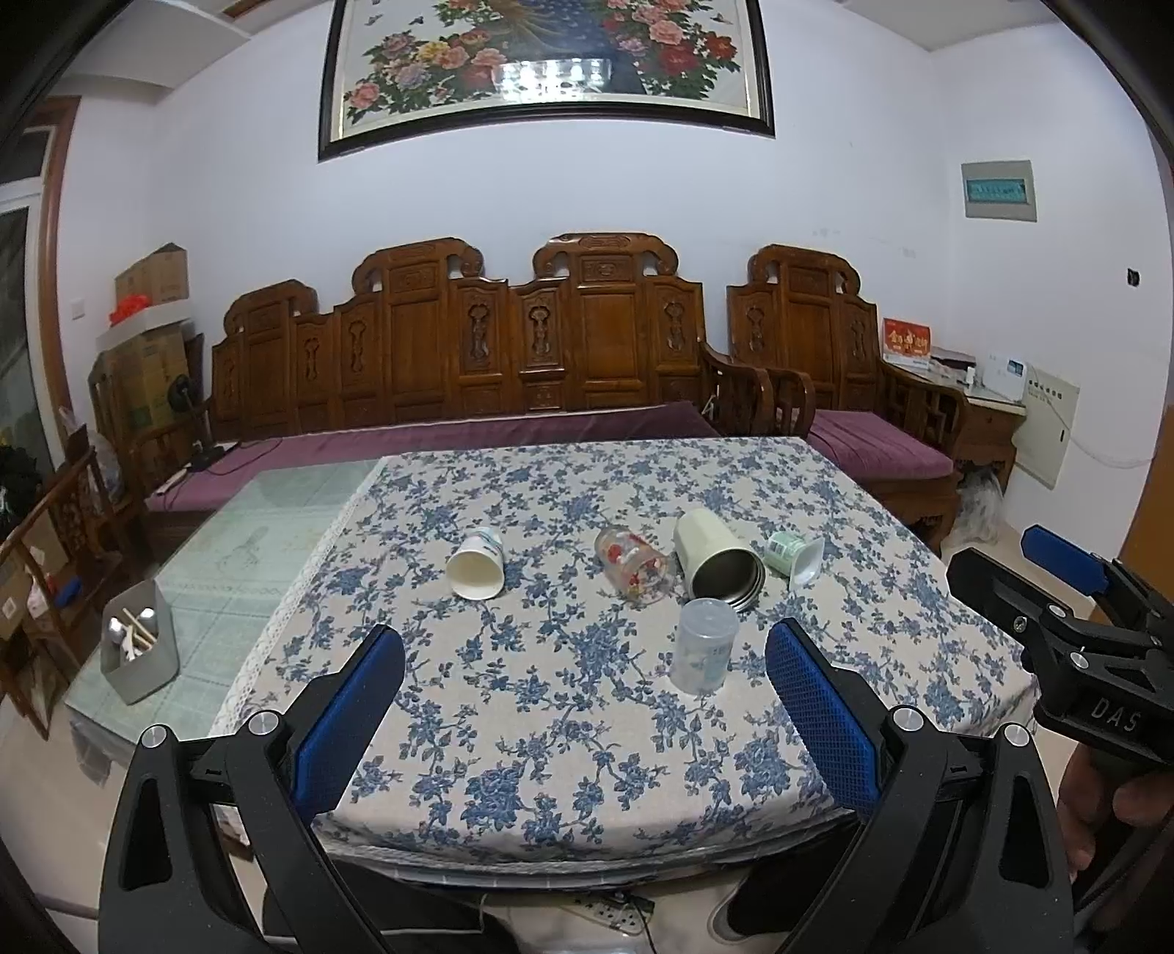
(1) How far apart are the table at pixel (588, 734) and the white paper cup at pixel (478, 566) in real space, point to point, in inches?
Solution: about 9.5 in
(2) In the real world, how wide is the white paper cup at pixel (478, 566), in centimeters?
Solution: about 7.3 cm
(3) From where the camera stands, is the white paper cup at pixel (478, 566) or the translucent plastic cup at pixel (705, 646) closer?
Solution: the translucent plastic cup
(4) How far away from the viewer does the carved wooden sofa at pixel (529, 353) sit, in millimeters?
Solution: about 1541 mm
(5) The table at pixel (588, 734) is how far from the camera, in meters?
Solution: about 0.367 m
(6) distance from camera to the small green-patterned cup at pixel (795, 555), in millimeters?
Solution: about 512 mm
